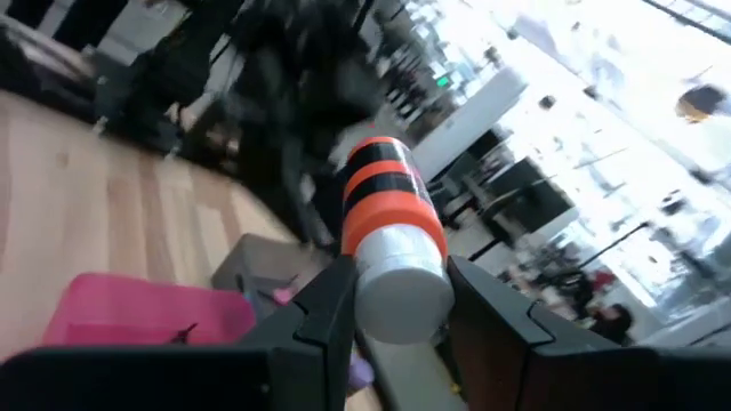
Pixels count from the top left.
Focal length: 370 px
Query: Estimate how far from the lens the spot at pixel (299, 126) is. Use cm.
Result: 30
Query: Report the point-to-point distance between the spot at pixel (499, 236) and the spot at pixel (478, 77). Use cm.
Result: 256
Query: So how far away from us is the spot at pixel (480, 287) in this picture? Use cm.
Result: 8
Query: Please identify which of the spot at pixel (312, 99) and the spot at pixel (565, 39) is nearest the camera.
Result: spot at pixel (312, 99)
